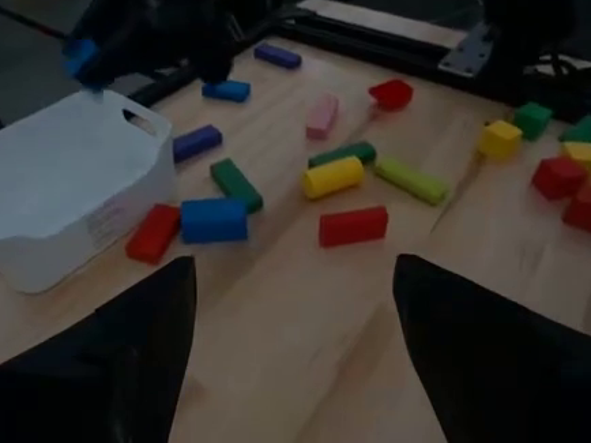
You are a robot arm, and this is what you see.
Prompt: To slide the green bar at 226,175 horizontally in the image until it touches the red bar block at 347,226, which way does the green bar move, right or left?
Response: Right

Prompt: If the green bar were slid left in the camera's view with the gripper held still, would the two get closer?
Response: No

